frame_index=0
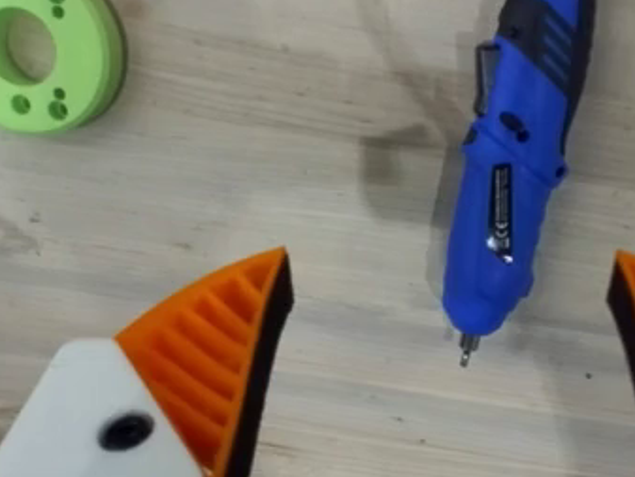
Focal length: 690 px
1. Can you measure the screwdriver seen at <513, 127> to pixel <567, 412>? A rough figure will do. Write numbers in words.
Nineteen centimetres.
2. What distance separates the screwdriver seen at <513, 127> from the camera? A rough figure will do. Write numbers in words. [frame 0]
Thirty-two centimetres.
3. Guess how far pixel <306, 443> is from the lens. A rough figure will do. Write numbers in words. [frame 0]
Forty-four centimetres.
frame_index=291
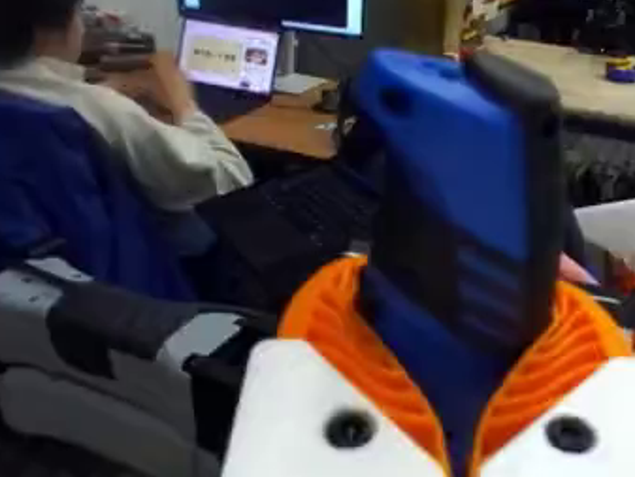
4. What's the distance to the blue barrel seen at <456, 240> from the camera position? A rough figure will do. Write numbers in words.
Fifteen centimetres.
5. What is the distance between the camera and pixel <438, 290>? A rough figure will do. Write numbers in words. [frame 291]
Sixteen centimetres.
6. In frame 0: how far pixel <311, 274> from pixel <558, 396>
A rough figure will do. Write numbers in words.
Sixteen centimetres.
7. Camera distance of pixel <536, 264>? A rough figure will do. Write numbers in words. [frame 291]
Fifteen centimetres.
